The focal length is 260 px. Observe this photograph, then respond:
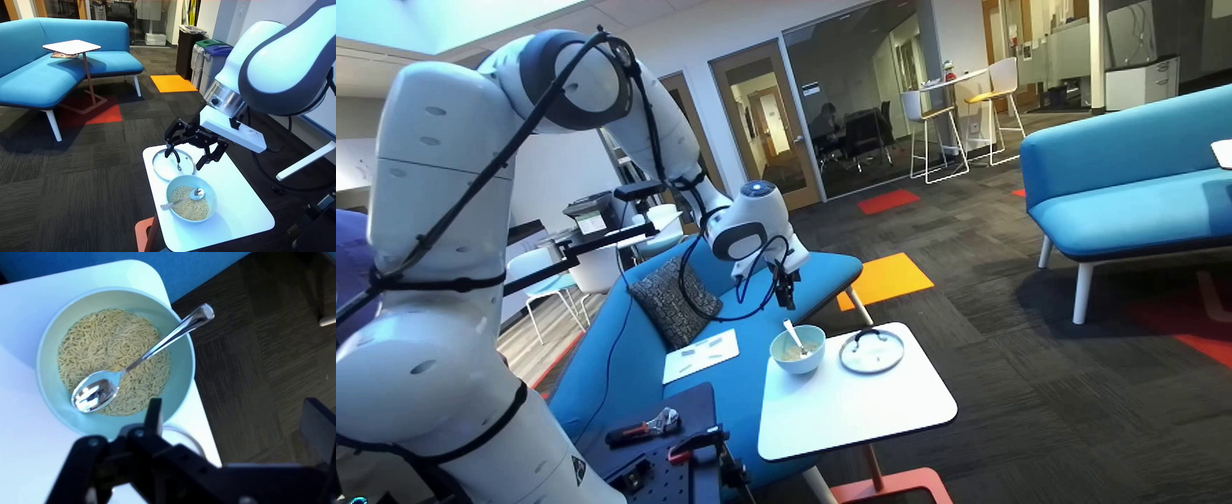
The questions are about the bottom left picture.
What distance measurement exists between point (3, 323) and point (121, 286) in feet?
0.430

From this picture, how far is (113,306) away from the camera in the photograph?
0.279 m

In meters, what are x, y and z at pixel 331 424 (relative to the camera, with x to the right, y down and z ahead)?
(0.081, 0.023, 0.123)

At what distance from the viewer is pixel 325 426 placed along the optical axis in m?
0.128

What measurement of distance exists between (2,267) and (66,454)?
36.5 cm

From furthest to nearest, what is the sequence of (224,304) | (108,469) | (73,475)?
(224,304) → (108,469) → (73,475)

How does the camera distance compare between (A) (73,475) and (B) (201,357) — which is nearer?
(A) (73,475)

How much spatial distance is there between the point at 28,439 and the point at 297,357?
1193mm

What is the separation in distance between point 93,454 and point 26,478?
10.43 inches

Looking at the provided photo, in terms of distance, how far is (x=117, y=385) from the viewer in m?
0.284

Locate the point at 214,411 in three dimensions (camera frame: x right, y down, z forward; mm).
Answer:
(207, 152, 1133)

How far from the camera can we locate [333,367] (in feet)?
4.154

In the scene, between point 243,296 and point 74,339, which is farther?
point 243,296

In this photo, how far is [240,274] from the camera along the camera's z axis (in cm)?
104.1

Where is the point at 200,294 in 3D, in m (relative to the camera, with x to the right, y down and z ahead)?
(0.131, -0.334, 1.018)

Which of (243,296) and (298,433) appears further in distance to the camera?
(298,433)

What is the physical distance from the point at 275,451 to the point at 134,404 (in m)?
1.186

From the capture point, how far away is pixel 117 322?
0.937 feet

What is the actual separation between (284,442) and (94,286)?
1265mm

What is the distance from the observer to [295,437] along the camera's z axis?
4.234 feet

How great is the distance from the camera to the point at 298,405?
1.252m

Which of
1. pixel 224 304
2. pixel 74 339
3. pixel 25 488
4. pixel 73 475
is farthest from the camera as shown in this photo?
pixel 224 304

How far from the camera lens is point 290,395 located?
1.228m
